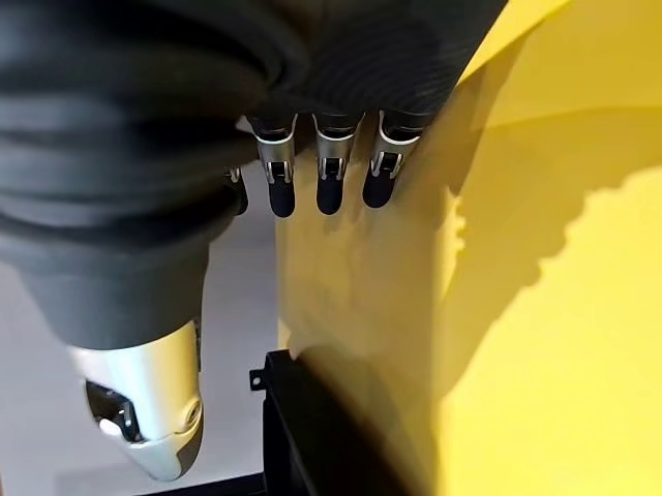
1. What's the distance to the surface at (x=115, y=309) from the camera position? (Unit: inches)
approximately 2 inches
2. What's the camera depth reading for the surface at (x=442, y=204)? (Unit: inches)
approximately 4 inches
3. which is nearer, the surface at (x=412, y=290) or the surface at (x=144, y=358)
the surface at (x=144, y=358)
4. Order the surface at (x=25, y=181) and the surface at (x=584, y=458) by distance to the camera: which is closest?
the surface at (x=25, y=181)
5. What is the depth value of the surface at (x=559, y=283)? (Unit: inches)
approximately 3 inches
